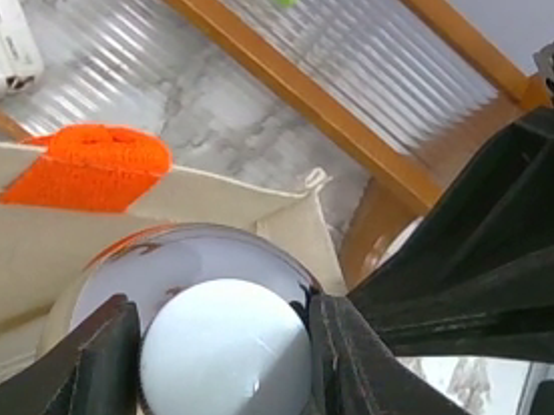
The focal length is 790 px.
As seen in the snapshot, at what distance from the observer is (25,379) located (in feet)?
0.325

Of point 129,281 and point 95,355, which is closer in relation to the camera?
point 95,355

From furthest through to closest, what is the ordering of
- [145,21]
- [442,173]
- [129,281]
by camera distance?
[145,21], [442,173], [129,281]

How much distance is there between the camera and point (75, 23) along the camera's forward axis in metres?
0.531

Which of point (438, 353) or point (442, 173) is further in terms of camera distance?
point (442, 173)

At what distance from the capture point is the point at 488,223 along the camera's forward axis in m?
0.215

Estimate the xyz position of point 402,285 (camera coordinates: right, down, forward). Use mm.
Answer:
(35, 22, 224)

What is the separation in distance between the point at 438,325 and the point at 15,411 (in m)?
0.143

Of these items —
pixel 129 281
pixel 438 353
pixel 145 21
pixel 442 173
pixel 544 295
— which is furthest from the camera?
pixel 145 21

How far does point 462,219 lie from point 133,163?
0.097 m

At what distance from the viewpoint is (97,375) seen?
0.102 meters

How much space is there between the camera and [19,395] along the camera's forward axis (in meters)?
0.093

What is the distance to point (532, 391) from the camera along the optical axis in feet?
2.099

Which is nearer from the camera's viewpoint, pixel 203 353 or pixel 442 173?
pixel 203 353

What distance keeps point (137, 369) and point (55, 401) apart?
3.5 cm

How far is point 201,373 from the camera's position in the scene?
12.3cm

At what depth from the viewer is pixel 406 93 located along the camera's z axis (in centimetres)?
58.0

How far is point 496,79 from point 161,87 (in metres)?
0.226

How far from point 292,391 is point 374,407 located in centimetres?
3.6

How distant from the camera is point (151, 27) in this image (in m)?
0.563

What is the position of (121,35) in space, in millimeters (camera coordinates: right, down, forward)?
(-109, -120, 548)

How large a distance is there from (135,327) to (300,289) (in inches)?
1.89

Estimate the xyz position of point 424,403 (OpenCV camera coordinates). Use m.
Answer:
(0.017, 0.023, 0.092)
